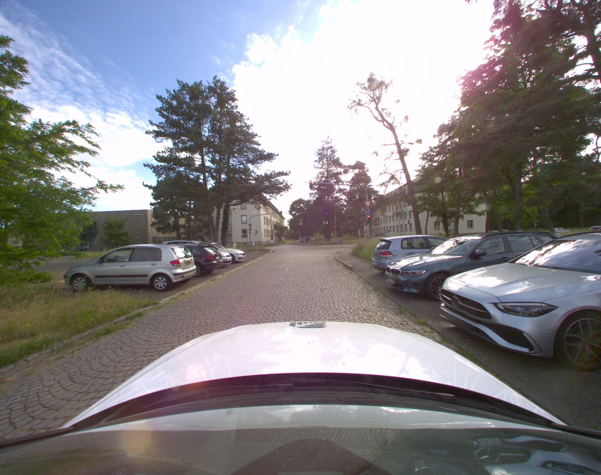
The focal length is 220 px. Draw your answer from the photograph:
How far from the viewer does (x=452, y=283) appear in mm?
3630

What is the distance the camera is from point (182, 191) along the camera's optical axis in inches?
881

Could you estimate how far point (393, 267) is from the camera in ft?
19.3

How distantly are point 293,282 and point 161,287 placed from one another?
4.26 meters

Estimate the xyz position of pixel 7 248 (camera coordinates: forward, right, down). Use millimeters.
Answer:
(7408, -9771, 418)

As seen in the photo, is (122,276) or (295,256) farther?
(295,256)

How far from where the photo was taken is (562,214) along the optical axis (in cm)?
7592

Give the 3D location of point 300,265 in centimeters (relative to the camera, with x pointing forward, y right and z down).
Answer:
(1231, -22, 160)

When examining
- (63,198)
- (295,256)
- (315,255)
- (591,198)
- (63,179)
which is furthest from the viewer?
(315,255)

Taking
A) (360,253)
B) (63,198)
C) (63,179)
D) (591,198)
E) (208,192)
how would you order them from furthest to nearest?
1. (208,192)
2. (360,253)
3. (63,179)
4. (591,198)
5. (63,198)

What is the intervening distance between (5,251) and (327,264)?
12.2 meters

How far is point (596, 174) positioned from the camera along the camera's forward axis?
732 centimetres

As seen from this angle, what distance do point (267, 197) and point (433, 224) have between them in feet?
151

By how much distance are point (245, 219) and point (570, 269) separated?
187ft

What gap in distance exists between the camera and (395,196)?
2542 centimetres

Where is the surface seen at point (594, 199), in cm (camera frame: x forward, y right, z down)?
(838, 1079, -134)

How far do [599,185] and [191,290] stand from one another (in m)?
15.7

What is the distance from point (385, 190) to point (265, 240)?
4005cm

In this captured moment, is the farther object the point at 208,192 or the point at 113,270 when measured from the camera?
the point at 208,192

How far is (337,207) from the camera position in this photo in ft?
148

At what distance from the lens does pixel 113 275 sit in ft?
23.3

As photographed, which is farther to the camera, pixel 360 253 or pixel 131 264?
pixel 360 253

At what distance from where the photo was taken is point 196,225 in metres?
56.3
